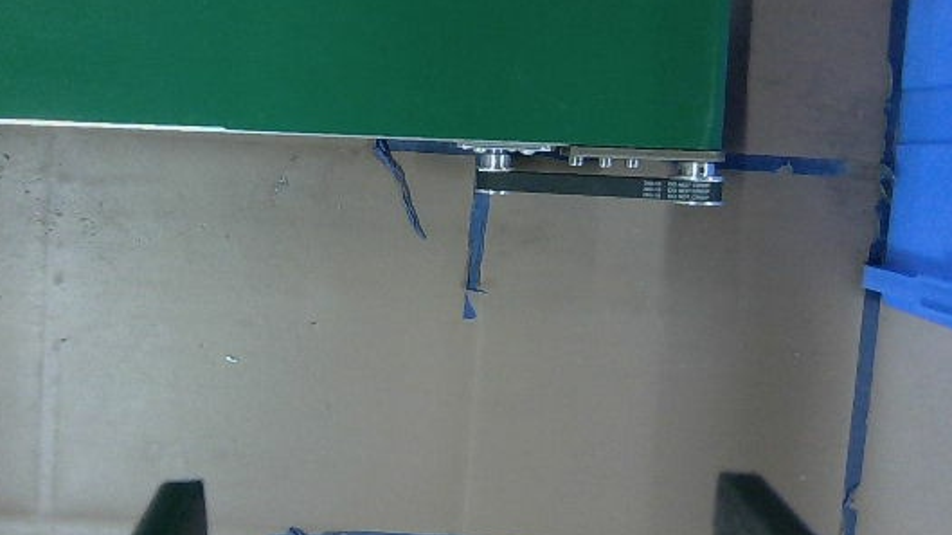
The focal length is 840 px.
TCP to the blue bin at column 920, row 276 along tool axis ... 0.285m
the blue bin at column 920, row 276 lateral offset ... Right by 0.267m
